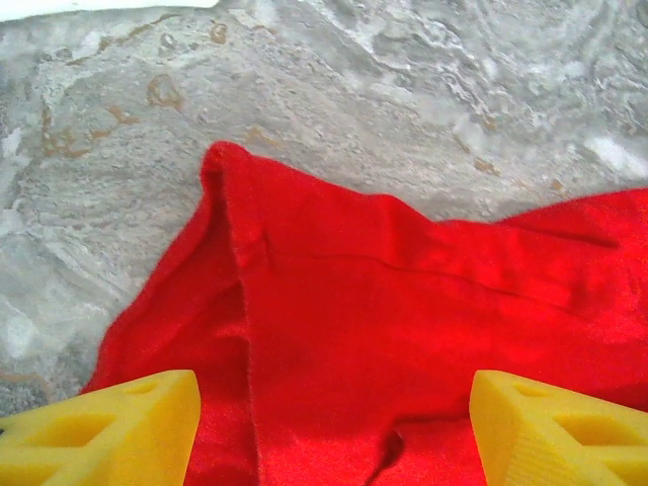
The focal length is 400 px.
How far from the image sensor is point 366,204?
0.153m

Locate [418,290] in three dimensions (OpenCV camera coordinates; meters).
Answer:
(0.035, 0.018, 0.155)

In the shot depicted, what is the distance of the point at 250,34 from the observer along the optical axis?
0.166 metres

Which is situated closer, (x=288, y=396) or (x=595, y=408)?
(x=595, y=408)

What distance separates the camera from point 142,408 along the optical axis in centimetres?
7.1

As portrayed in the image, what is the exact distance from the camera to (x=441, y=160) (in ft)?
0.556

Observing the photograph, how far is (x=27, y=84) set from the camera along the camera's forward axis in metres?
0.156

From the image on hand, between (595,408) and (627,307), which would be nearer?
(595,408)

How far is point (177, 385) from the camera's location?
8.2cm

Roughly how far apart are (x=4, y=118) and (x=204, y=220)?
0.090 meters

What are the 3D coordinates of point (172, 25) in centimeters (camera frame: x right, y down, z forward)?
(-6.5, -9.0, 16.3)

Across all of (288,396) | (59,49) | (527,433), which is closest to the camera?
(527,433)

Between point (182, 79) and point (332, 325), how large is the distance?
0.381 feet

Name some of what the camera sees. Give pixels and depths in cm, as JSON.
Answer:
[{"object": "red cloth", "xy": [404, 334], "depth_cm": 15.1}]

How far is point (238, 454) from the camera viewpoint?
14.8 centimetres

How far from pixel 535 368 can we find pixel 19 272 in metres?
0.206

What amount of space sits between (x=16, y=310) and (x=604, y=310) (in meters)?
0.234

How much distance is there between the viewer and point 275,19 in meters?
0.167
